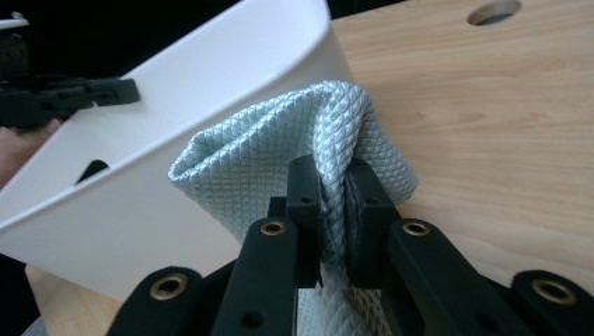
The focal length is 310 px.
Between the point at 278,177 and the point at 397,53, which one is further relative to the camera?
the point at 397,53

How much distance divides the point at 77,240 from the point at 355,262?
18.7 centimetres

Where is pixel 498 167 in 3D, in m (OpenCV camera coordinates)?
(0.140, 0.000, 0.211)

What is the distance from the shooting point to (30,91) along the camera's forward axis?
262 mm

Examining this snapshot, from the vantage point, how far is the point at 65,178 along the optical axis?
0.864 ft

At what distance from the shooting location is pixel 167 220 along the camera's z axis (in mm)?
185

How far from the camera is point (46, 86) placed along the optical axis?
289mm

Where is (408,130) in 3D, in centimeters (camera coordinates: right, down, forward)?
(10.1, -3.3, 27.5)

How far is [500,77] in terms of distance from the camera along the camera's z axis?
0.264 meters

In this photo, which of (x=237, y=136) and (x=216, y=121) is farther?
(x=216, y=121)

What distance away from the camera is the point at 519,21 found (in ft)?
0.988

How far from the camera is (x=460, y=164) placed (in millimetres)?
226

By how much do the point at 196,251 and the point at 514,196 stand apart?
8.24 inches

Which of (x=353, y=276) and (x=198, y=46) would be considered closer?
(x=353, y=276)

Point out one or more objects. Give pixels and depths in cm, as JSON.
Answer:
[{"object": "white plastic bin", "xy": [174, 111], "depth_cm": 31.0}, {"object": "light wooden table", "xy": [491, 119], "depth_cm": 24.0}]

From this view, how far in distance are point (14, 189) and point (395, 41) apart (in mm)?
418

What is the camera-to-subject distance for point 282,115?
98mm

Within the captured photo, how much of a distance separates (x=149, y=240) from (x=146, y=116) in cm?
16.3
